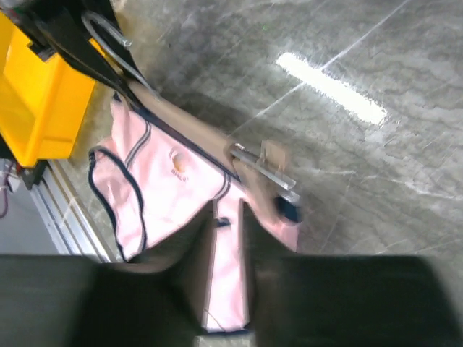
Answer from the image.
### What's the horizontal offset of the yellow tray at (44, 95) from the tool tip in this view? Measure in centimeters.
Laterally, the yellow tray lies away from the gripper tips by 23.8 cm to the left.

### What's the remaining forward stroke to the yellow tray? Measure in centimeters.
To be level with the yellow tray, the gripper must still advance 21.7 cm.

